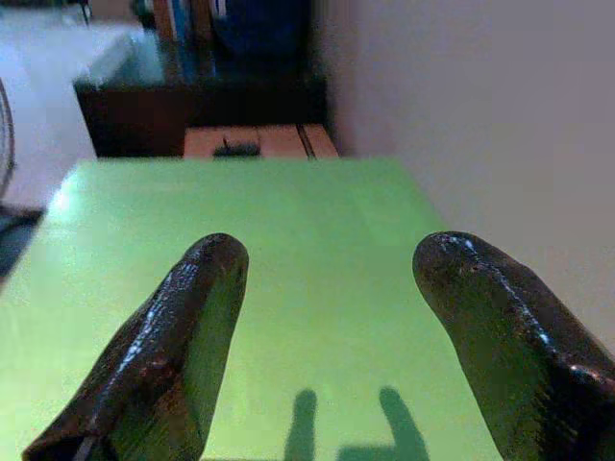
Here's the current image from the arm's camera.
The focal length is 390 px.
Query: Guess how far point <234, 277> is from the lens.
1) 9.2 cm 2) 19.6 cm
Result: 1)
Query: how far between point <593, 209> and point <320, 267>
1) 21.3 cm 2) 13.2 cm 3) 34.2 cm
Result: 1)
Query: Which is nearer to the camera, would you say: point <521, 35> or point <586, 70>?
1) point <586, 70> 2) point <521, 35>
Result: 1)
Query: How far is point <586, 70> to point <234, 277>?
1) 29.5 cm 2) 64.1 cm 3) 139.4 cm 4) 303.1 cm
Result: 1)
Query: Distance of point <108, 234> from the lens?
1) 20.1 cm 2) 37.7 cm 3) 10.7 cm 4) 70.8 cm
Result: 2)
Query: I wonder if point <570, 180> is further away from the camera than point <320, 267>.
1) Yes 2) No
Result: 2)
